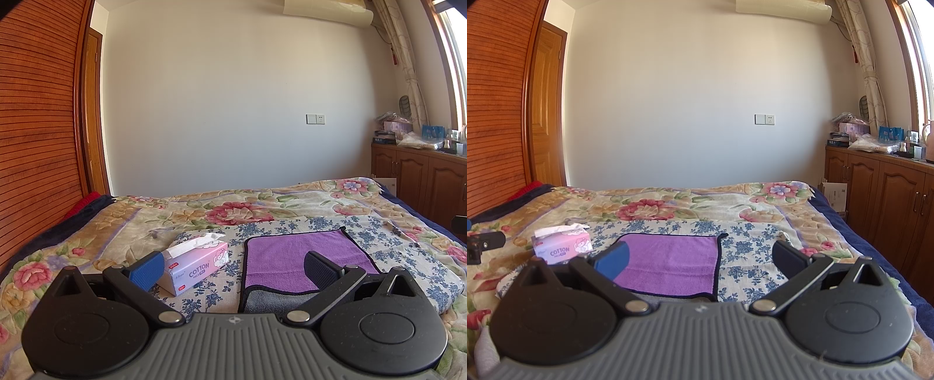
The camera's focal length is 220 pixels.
Q: which is nearer, the floral bedspread near (233, 210) or the pink tissue box near (195, 267)
Reply in plain English.
A: Depth-wise, of the floral bedspread near (233, 210) and the pink tissue box near (195, 267), the nearer is the pink tissue box.
Q: Give the depth of point (215, 78) relative to the camera. In inches, please. Reply in plain English.
A: Relative to the camera, point (215, 78) sits at a depth of 63.8 in.
Q: Which object, the purple towel near (289, 254) or point (178, 254), has more distance to the camera? Reply in plain English.
A: Between the purple towel near (289, 254) and point (178, 254), the more distant from the lens is the purple towel near (289, 254).
